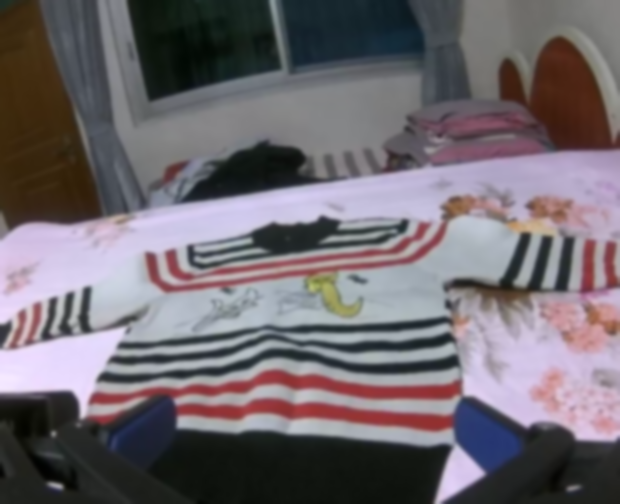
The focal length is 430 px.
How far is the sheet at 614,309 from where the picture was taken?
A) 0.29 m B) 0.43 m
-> B)
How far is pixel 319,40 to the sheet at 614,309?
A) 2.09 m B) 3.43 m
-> A)
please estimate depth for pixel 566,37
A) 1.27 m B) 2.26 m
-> A)
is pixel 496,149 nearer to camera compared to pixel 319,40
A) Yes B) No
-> A)
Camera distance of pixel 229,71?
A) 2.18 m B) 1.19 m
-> A)
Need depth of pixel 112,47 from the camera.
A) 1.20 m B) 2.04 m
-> B)
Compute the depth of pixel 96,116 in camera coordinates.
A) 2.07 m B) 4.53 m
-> A)
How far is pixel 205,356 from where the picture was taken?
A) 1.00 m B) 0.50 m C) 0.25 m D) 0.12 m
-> B)
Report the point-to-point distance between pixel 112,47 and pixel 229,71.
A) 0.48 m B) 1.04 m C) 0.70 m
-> C)
